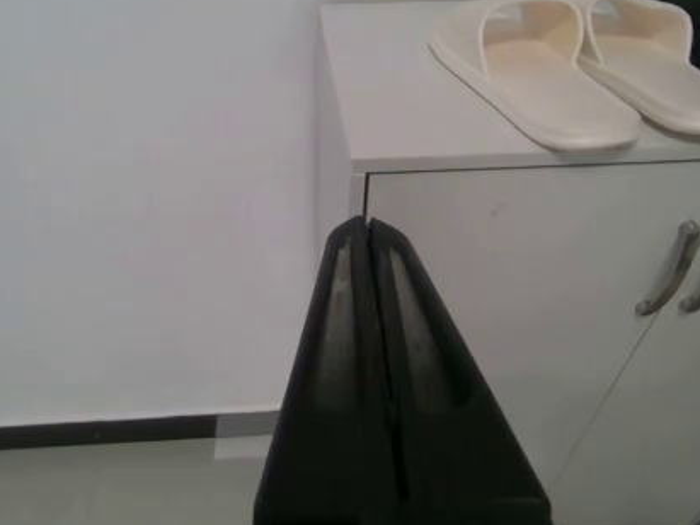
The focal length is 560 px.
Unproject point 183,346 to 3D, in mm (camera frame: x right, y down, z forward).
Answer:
(-278, 139, 903)

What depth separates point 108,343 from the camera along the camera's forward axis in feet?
2.87

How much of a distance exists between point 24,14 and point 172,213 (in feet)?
0.92

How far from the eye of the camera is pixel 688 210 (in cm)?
43.2

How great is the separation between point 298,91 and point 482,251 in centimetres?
32.9

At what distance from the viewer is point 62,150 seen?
64.8cm

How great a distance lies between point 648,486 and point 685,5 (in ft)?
2.03

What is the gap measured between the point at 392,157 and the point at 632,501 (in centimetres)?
72.3

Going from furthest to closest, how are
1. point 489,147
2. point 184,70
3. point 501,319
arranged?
point 184,70, point 501,319, point 489,147

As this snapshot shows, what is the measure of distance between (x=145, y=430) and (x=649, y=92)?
0.97 metres

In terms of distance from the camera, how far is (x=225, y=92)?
631mm

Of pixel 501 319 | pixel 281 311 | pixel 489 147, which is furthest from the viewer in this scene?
pixel 281 311

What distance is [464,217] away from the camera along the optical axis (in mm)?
398

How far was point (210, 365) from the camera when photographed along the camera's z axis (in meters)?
0.94

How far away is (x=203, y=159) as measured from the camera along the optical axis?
2.234 ft

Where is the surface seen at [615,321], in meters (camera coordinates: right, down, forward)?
(0.238, 0.053, 0.511)

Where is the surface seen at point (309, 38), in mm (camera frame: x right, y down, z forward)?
(-46, -245, 603)

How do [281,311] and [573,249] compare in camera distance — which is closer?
[573,249]

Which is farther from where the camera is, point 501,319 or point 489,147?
point 501,319

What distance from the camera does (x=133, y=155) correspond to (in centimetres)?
66.5

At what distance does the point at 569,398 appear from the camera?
591 mm

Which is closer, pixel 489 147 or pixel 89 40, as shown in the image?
pixel 489 147

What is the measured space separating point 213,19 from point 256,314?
0.45 meters
